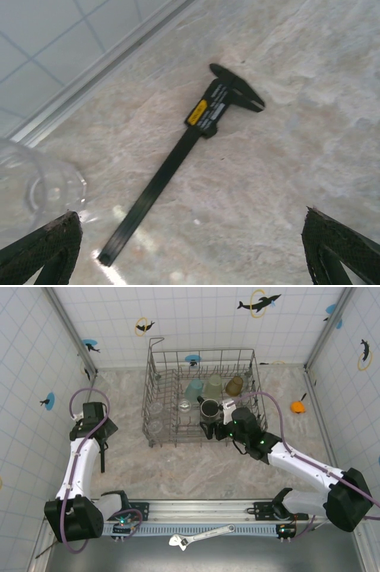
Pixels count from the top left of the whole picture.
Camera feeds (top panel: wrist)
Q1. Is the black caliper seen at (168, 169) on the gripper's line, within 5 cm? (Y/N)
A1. N

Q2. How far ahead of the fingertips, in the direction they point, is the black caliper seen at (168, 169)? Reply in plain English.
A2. Measured along the approach axis, the fingertips are short of the black caliper seen at (168, 169) by 131 mm.

